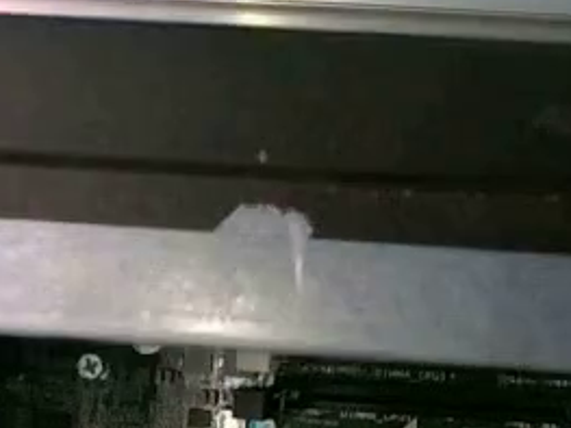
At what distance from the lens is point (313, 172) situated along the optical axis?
0.050 m

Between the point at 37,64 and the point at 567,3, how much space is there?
18.8cm

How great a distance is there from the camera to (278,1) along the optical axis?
0.736 feet

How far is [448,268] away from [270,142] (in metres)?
0.013

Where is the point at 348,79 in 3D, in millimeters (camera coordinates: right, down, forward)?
(4, -8, 49)

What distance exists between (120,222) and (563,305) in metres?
0.026

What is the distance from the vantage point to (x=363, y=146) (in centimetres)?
4.9

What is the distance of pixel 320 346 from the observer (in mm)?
51

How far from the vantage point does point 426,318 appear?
0.161 feet

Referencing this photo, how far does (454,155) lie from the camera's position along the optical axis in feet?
0.158

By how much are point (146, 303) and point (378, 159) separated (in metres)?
0.016

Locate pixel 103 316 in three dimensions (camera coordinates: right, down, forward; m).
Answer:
(-0.010, 0.006, 0.053)

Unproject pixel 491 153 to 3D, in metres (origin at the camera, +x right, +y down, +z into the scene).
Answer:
(0.012, -0.003, 0.048)

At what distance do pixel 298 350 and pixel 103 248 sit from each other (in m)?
0.013

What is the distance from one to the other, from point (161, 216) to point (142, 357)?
16.3 cm

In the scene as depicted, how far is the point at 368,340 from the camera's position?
50 millimetres

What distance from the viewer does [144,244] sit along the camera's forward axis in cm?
5.2

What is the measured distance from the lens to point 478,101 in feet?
0.157
